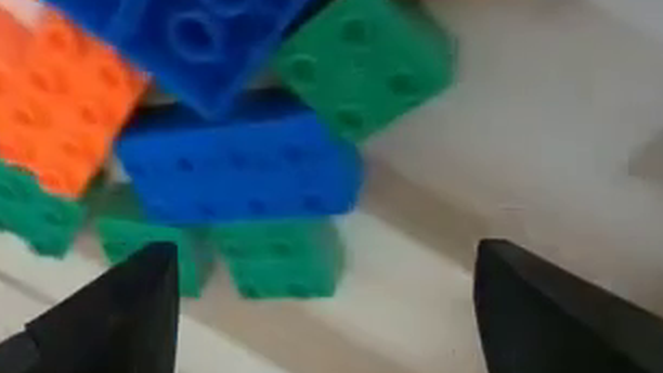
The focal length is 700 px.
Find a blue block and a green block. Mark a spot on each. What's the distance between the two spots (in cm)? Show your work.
Blue block: pixel (254, 168), depth ≈ 18.4 cm
Green block: pixel (365, 63), depth ≈ 15.7 cm
Difference in the image plane ≈ 3.4 cm
Depth difference = 18.4 − 15.7 = 2.7 cm
Total distance = √(difference in the image plane² + depth difference²) = √(3.4² + 2.7²) = 4.3 cm
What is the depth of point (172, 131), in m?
0.187
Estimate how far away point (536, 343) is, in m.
0.084
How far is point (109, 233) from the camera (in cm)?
22.2
